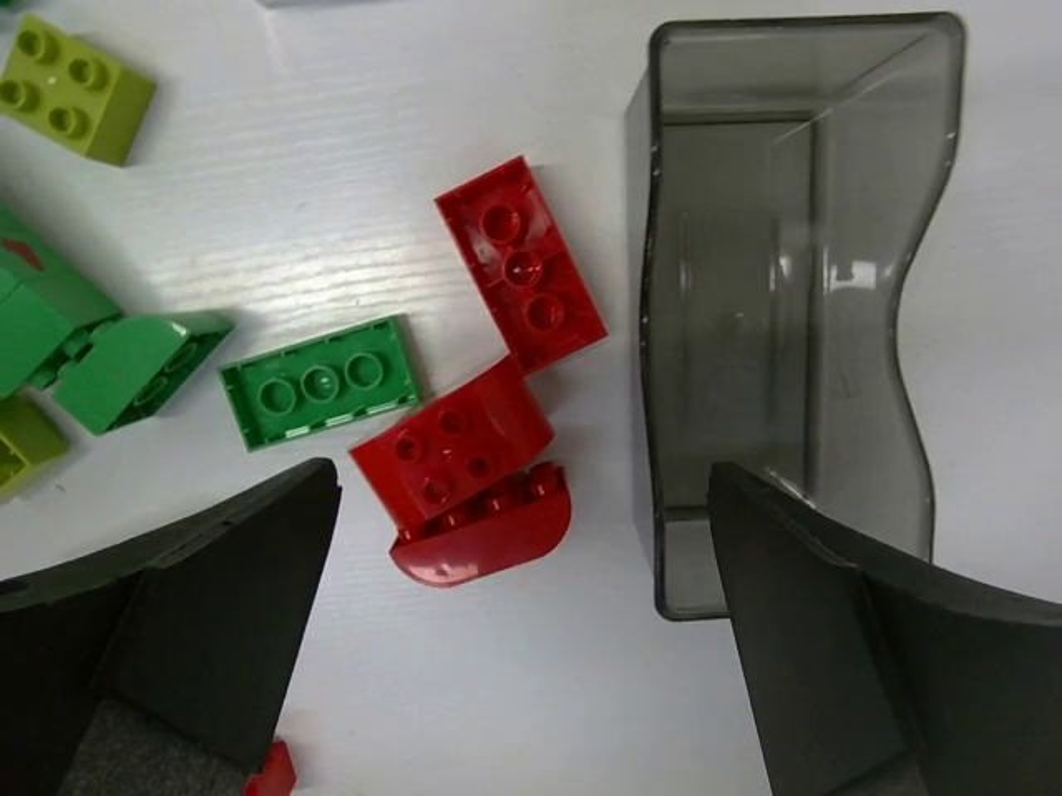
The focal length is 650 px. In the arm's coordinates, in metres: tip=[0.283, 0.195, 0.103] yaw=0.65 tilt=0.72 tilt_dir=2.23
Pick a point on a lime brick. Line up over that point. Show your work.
Lime brick: at (30, 443)
Where the gripper would land: (530, 424)
Offset right in the picture ≈ -0.171 m
Offset up in the picture ≈ -0.009 m
Picture right, in the arm's axes = (cos(yaw), sin(yaw)) = (cos(0.65), sin(0.65)) = (0.796, 0.605)
Picture up, in the arm's axes = (-sin(yaw), cos(yaw)) = (-0.605, 0.796)
Move = offset right × picture right + offset up × picture up = -0.171 × (0.796, 0.605) + (-0.009) × (-0.605, 0.796) = (-0.131, -0.111) m
Goal = tip + move = (0.283, 0.195) + (-0.131, -0.111) = (0.152, 0.084) m
Distance to move = √((-0.131)² + (-0.111)²) = 0.172 m
Lined up before moving (within 0.02 m)? 0.172 ≥ 0.02, so no
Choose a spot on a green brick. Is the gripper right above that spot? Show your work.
Green brick: at (344, 377)
Where the gripper would land: (530, 424)
Offset right in the picture ≈ -0.066 m
Offset up in the picture ≈ 0.012 m
Picture right, in the arm's axes = (cos(yaw), sin(yaw)) = (cos(0.65), sin(0.65)) = (0.796, 0.605)
Picture up, in the arm's axes = (-sin(yaw), cos(yaw)) = (-0.605, 0.796)
Move = offset right × picture right + offset up × picture up = -0.066 × (0.796, 0.605) + 0.012 × (-0.605, 0.796) = (-0.060, -0.030) m
Goal = tip + move = (0.283, 0.195) + (-0.060, -0.030) = (0.223, 0.165) m
Distance to move = √((-0.060)² + (-0.030)²) = 0.067 m
Lined up (within 0.02 m)? 0.067 ≥ 0.02, so no
